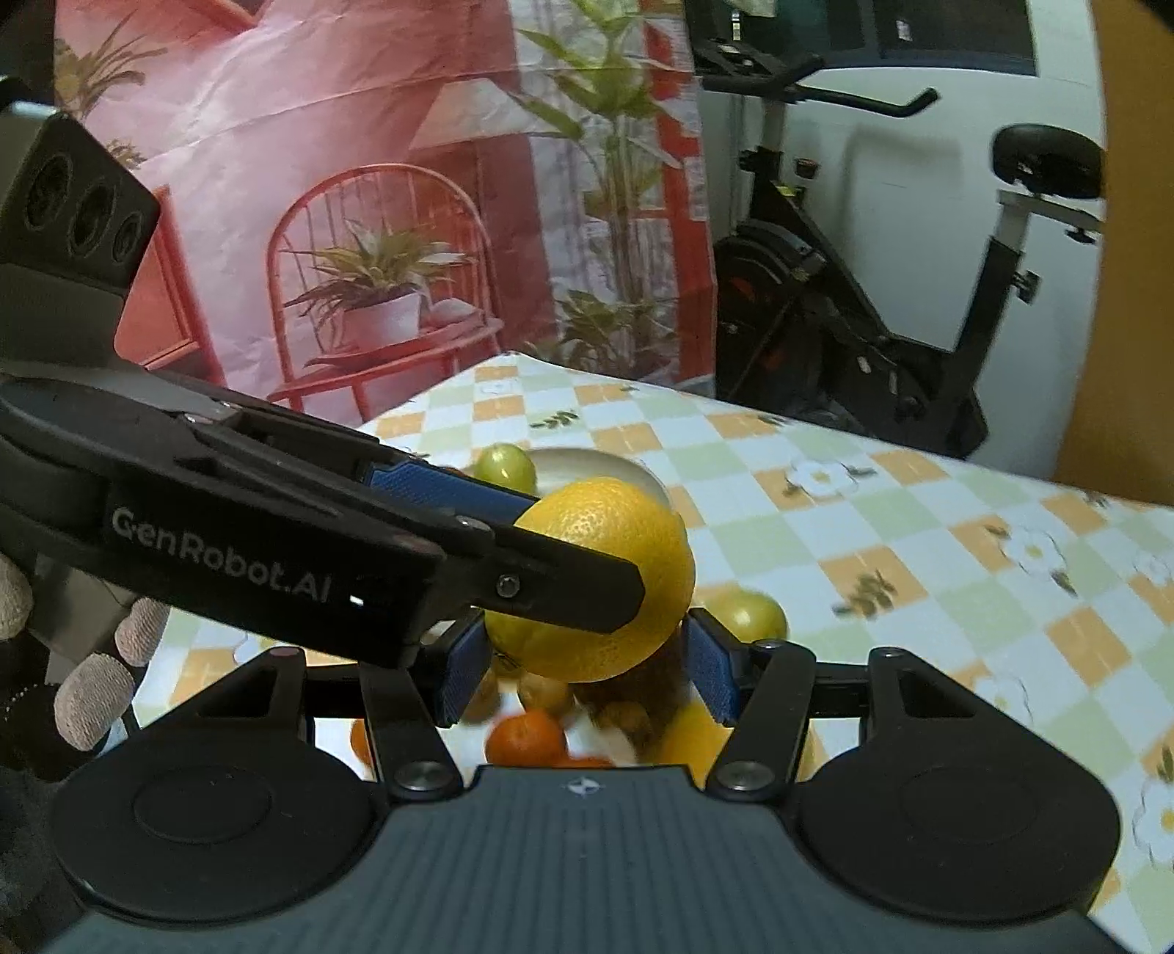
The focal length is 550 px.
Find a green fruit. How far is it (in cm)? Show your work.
Pixel: (503, 465)
Edges: (478, 458), (536, 473)
Span in pixels = sqrt((536 - 478)^2 + (473 - 458)^2) = 60 px
Actual span: about 4.2 cm
Distance = focal length * actual span / span in pixels = 550 * 4.2 / 60 = 38.5 cm
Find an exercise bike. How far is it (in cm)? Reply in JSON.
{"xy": [805, 346], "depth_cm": 109.0}
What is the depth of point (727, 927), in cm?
3.4
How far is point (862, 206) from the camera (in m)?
1.076
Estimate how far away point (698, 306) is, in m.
1.149
